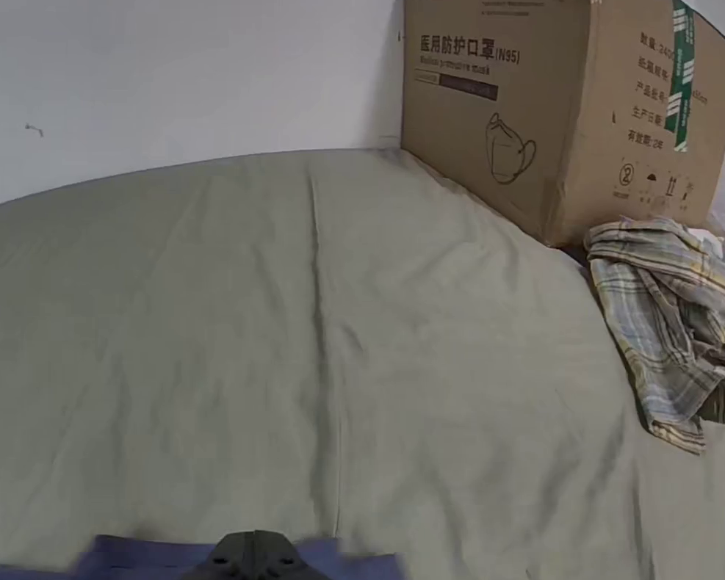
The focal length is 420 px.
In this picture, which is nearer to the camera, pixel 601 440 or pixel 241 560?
pixel 241 560

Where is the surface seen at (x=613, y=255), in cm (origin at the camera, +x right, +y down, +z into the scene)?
(37.3, -6.3, 56.0)

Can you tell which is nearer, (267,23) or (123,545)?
(123,545)

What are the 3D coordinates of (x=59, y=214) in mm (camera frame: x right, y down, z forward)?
(-578, -177, 665)

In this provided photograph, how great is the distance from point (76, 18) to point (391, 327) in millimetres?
950

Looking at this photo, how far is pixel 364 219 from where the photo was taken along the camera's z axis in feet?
2.135

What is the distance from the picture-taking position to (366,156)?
39.99 inches

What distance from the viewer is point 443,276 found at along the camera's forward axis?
52.1 centimetres

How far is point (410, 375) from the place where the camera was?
1.193 feet

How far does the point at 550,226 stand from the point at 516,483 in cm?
48.9

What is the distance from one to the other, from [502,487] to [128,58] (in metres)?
1.042

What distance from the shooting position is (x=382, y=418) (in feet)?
1.043

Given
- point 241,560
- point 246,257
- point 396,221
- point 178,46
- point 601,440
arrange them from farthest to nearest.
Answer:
1. point 178,46
2. point 396,221
3. point 246,257
4. point 601,440
5. point 241,560

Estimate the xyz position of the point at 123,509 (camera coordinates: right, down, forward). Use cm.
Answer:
(-15.4, 14.5, 21.6)

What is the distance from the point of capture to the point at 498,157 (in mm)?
759

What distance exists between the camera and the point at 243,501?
0.240 metres

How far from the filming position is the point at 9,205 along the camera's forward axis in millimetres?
749

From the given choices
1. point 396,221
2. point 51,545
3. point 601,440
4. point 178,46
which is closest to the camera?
point 51,545

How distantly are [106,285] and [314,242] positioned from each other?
278 mm

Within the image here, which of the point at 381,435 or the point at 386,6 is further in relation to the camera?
the point at 386,6

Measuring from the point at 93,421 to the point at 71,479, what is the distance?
59mm

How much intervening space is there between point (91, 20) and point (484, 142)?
873mm

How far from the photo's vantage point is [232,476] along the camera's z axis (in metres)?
0.254
